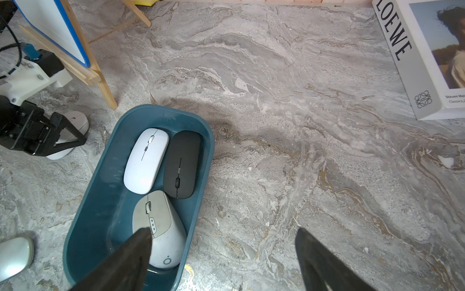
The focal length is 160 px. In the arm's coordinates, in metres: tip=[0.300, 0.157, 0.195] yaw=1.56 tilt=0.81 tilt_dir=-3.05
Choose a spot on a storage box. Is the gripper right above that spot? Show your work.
Storage box: pixel (101, 201)
Going straight down, the gripper lands at: (236, 216)
Error right in the picture ≈ -0.206 m
Error up in the picture ≈ 0.020 m
Picture right, in the arm's axes = (cos(yaw), sin(yaw)) = (cos(1.56), sin(1.56)) = (0.011, 1.000)
Picture up, in the arm's axes = (-sin(yaw), cos(yaw)) = (-1.000, 0.011)
Move = error right * picture right + error up * picture up = -0.206 * (0.011, 1.000) + 0.020 * (-1.000, 0.011) = (-0.022, -0.206) m
Goal = tip + move = (0.300, 0.157) + (-0.022, -0.206) = (0.278, -0.049) m
Length of the move = sqrt((-0.022)^2 + (-0.206)^2) = 0.207 m
Lined up (within 0.02 m)? 0.207 >= 0.02, so no
